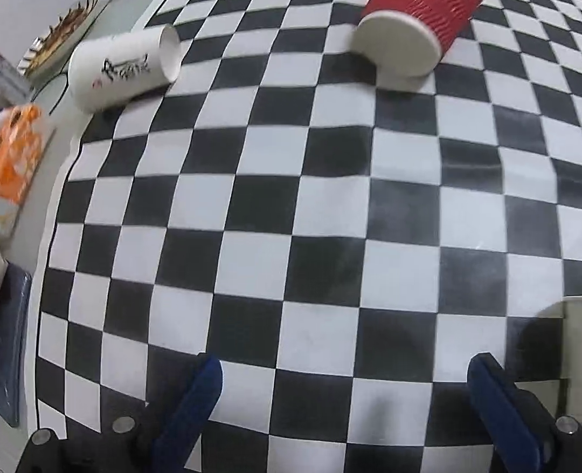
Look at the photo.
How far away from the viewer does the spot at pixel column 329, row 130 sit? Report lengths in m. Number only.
0.218
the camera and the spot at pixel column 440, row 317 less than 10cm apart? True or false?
False.
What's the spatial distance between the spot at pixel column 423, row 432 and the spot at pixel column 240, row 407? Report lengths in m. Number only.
0.107
